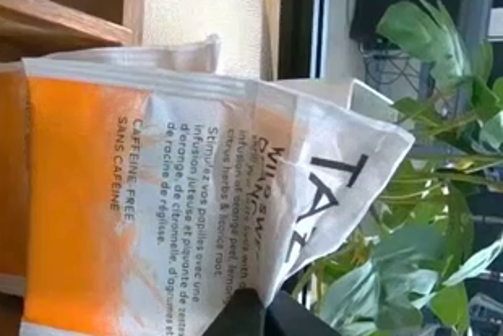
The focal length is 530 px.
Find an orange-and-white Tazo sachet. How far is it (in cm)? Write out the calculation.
Position in the image: (210, 177)
Edges: (31, 206), (346, 235)
Size in pixels = sqrt((346 - 31)^2 + (235 - 206)^2) = 316 px
True size ≈ 6.6 cm
Depth = focal length * true size / size in pixels = 530 * 6.6 / 316 = 11.1 cm
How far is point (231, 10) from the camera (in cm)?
24.8
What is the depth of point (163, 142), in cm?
10.4
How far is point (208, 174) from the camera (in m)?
0.10
